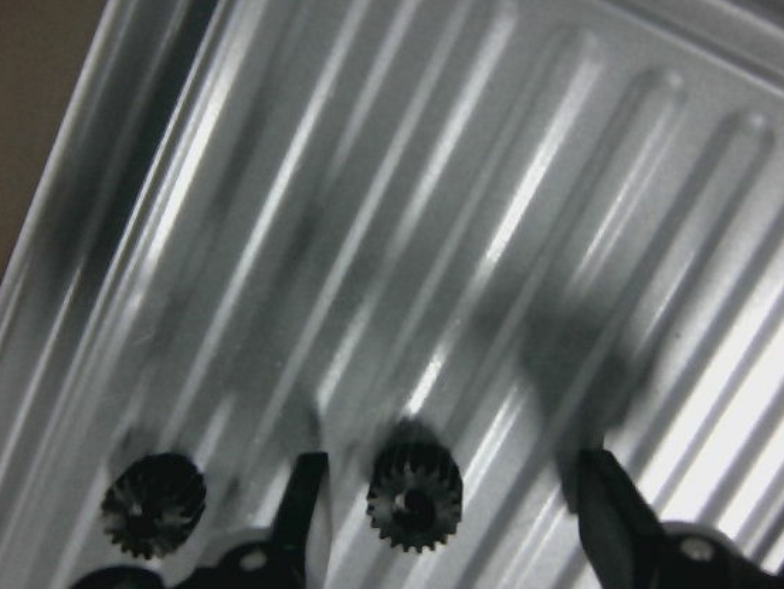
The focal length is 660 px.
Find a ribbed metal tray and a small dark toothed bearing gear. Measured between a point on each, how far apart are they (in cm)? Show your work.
Ribbed metal tray: pixel (501, 176), depth ≈ 14.5 cm
Small dark toothed bearing gear: pixel (416, 488), depth ≈ 14.6 cm
Offset in the image plane ≈ 7.1 cm
Depth offset = 14.6 − 14.5 = 0.1 cm
Total distance = √(offset in the image plane² + depth offset²) = √(7.1² + 0.1²) = 7.1 cm
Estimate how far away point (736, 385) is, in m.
0.147
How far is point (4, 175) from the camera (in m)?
0.158
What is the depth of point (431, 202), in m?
0.147
